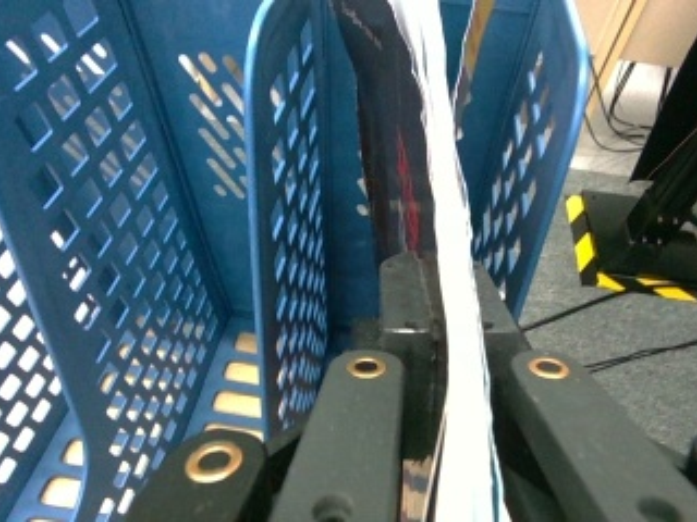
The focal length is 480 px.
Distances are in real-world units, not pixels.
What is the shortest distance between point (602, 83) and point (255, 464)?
147.5 cm

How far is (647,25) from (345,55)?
1.29 metres

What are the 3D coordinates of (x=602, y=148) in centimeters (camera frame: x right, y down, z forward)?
(79.4, -35.1, 141.5)

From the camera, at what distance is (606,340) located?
1.03m

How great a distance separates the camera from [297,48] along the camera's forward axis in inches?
6.25

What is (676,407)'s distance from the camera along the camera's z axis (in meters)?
0.94

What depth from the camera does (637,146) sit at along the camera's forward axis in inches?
56.13

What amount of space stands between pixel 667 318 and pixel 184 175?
1.18 m

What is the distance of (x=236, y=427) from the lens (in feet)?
1.08

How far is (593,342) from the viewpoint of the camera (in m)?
1.03

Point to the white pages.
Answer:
(447, 270)

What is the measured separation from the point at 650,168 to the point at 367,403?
1.32 meters

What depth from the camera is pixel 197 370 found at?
331 millimetres

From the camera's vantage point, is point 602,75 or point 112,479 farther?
point 602,75

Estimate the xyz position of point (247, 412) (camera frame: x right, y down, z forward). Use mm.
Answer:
(-70, 106, 336)

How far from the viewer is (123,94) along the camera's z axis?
0.687 feet

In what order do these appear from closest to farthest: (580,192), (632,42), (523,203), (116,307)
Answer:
(523,203) → (116,307) → (632,42) → (580,192)

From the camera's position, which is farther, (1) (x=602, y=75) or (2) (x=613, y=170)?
(2) (x=613, y=170)
